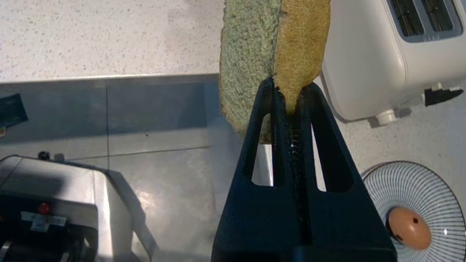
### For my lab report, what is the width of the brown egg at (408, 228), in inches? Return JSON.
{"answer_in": 1.6}

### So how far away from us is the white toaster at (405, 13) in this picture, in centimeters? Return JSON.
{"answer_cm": 36.2}

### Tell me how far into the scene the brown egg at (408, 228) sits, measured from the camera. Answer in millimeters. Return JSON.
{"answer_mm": 427}

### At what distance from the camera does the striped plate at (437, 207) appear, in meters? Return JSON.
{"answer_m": 0.477}

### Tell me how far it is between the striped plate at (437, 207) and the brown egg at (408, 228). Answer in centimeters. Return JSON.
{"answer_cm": 8.2}

